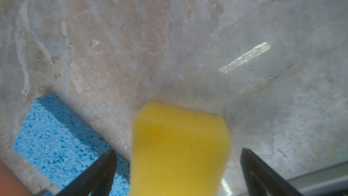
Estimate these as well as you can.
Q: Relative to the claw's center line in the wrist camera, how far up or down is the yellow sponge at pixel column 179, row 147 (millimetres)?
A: 9 millimeters up
